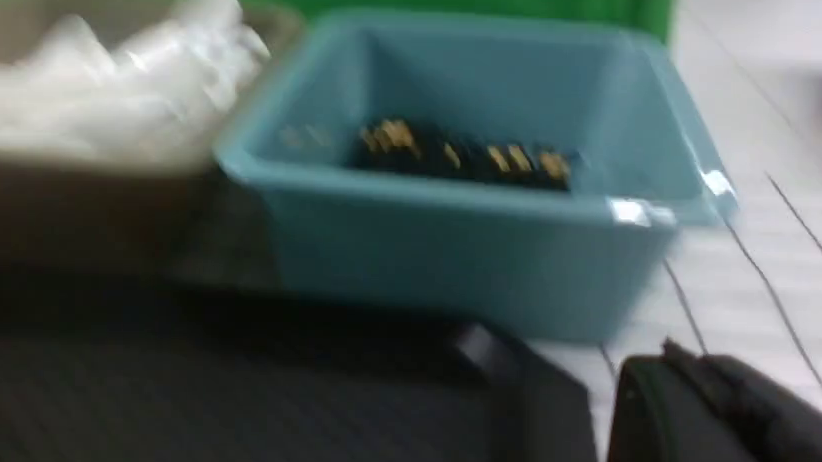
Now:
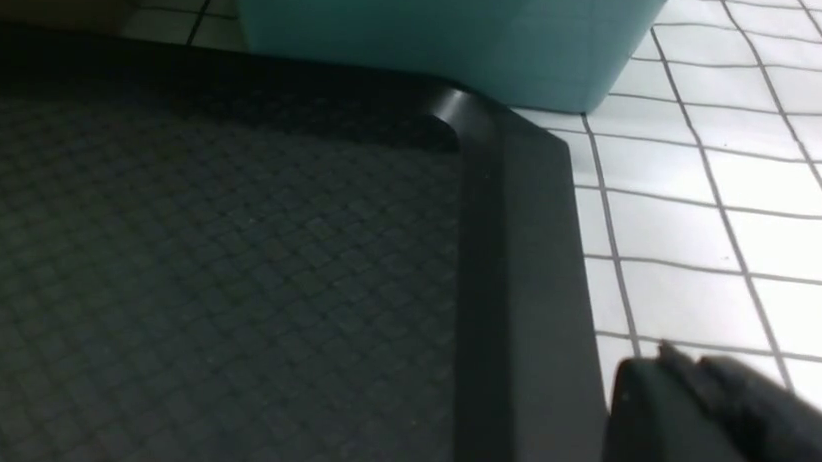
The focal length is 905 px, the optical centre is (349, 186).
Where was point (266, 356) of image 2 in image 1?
out of view
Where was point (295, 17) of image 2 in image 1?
[326, 261]
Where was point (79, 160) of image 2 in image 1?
[122, 404]
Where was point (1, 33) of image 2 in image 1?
[55, 280]
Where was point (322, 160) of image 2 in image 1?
[352, 400]
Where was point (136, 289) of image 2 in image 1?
out of view
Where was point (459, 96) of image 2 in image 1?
[482, 334]
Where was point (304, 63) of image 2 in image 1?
[335, 303]
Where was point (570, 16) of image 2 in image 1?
[582, 260]
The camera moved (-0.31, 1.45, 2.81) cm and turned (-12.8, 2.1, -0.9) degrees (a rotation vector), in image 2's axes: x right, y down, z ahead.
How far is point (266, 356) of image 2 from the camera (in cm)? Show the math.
In image 1: out of view, so can't triangulate
Depth by eye ≈ 29.2 cm
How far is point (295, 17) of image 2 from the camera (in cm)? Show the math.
In image 1: (326, 261)
Lens distortion: small
Corrected for the turn = (326, 261) rotated by (12.8, -2.1, 0.9) degrees = (293, 57)
Parallax in y = 57 − 17 = 40 px
Pixels from centre = 57 − 186 = -129 px
Depth = (focal length × move down − pixels from centre × move ahead) / parallax = (905 × 1.45 − (-129) × 2.81) / 40 = (1312.25 − (-362.49)) / 40 = 1674.74 / 40 = 41.9 cm
